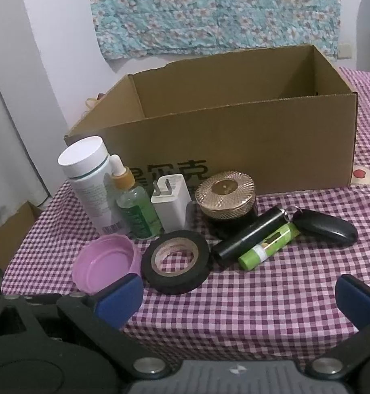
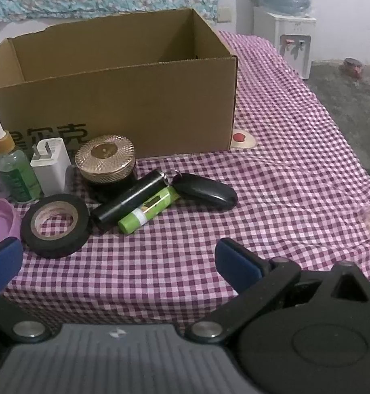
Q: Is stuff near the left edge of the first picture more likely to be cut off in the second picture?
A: Yes.
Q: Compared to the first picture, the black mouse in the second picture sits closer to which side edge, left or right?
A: Left.
